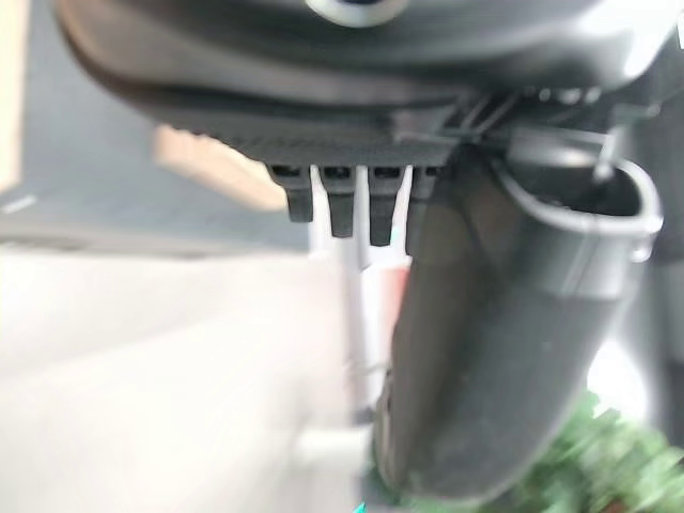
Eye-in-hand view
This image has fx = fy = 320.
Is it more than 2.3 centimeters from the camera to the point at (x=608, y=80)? Yes.
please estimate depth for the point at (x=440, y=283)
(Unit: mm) The depth is 62 millimeters.
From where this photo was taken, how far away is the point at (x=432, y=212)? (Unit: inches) It's about 2.5 inches away.
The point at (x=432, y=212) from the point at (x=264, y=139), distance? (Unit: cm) That's roughly 3.6 centimeters.
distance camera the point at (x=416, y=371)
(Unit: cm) Somewhere near 7.2 centimeters.
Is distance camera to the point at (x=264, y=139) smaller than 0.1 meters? Yes.
